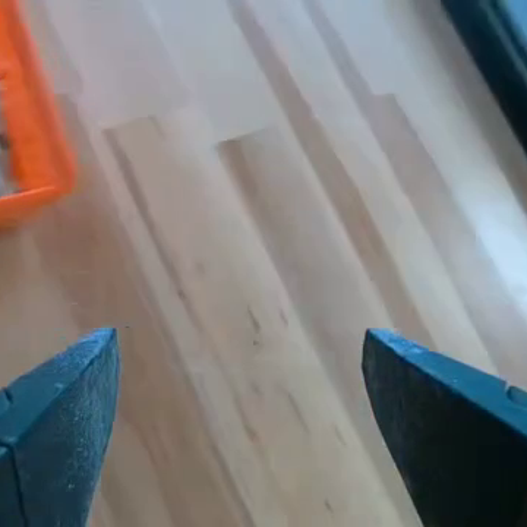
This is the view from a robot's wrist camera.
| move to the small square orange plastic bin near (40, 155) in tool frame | Left: 6.4 cm / up: 3.4 cm / forward: 6.4 cm. |
